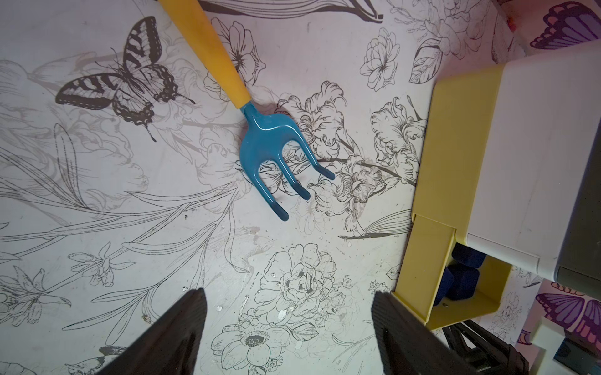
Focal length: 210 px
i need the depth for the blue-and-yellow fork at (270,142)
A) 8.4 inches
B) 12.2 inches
A
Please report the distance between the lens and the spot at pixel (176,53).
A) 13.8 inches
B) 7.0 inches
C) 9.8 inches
B
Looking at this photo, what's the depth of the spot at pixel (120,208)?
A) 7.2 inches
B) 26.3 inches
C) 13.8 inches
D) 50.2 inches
A
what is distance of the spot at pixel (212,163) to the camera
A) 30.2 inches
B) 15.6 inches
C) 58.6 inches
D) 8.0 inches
D
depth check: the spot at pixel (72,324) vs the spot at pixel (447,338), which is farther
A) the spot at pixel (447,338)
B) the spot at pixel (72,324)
A
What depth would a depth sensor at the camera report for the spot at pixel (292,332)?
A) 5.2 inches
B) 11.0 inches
B
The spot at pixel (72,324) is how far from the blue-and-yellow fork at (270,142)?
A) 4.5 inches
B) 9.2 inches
B
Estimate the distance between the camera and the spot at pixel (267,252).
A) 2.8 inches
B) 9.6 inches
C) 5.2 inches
B
